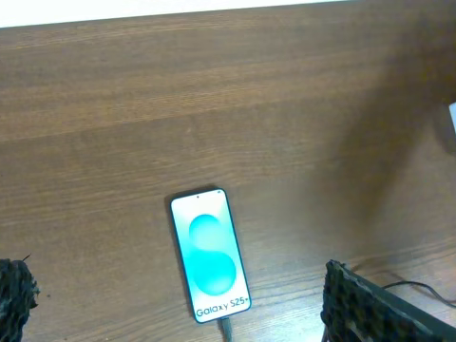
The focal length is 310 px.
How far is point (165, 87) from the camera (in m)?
0.417
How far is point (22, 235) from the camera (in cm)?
36.3
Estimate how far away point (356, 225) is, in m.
0.439
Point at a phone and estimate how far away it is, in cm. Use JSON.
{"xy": [218, 288], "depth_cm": 38.5}
